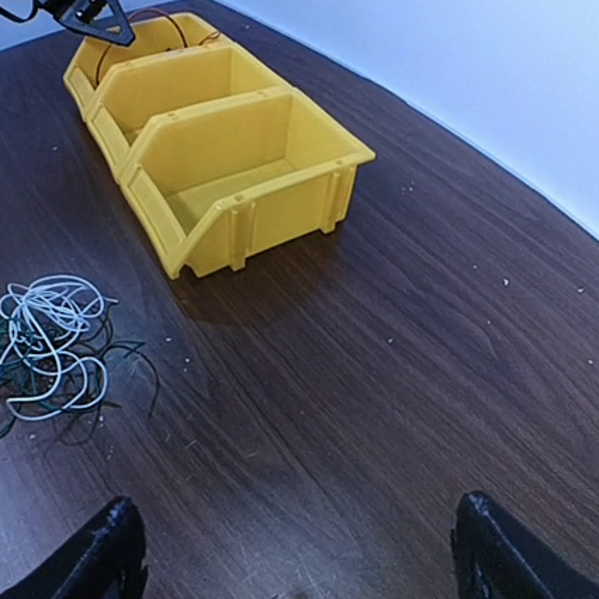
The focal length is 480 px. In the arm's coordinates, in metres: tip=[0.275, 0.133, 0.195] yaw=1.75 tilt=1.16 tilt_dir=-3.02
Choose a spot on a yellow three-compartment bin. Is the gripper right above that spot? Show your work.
Yellow three-compartment bin: pixel (231, 166)
Going straight down, the gripper lands at: (260, 588)
Offset right in the picture ≈ -0.039 m
Offset up in the picture ≈ 0.346 m
Picture right, in the arm's axes = (cos(yaw), sin(yaw)) = (cos(1.75), sin(1.75)) = (-0.178, 0.984)
Picture up, in the arm's axes = (-sin(yaw), cos(yaw)) = (-0.984, -0.178)
Move = offset right × picture right + offset up × picture up = -0.039 × (-0.178, 0.984) + 0.346 × (-0.984, -0.178) = (-0.334, -0.100) m
Target = tip + move = (0.275, 0.133) + (-0.334, -0.100) = (-0.059, 0.033) m
Distance to move = √((-0.334)² + (-0.100)²) = 0.349 m
Lined up (within 0.02 m)? 0.349 ≥ 0.02, so no
